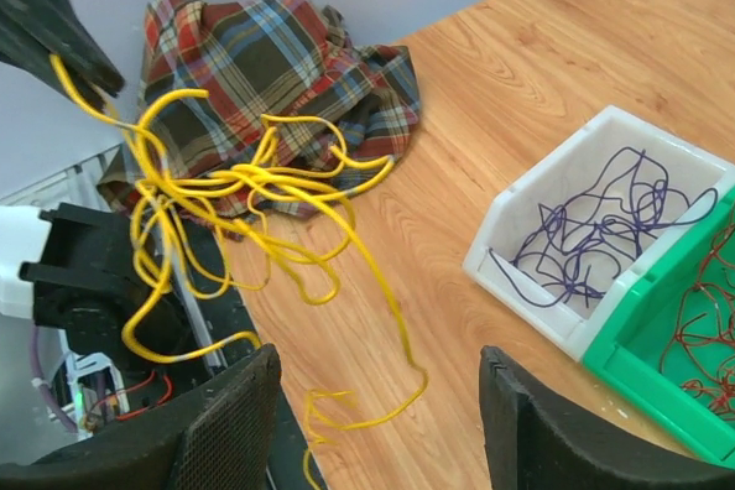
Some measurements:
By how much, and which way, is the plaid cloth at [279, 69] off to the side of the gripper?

110 mm left

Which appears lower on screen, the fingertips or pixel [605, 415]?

Pixel [605, 415]

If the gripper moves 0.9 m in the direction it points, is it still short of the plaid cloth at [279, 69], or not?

Nope

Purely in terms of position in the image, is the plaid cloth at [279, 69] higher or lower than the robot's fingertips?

Higher

